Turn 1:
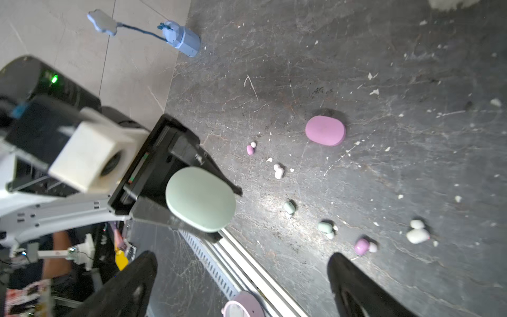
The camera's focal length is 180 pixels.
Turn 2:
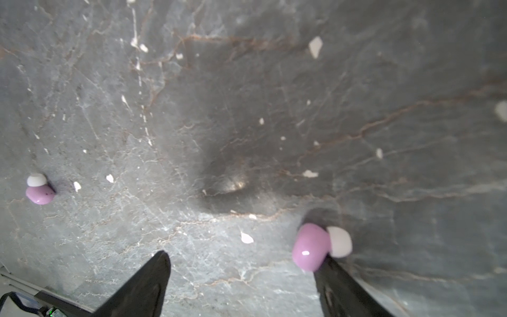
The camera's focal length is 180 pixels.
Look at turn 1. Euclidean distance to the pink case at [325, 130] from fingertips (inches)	10
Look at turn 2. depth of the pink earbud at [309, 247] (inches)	3
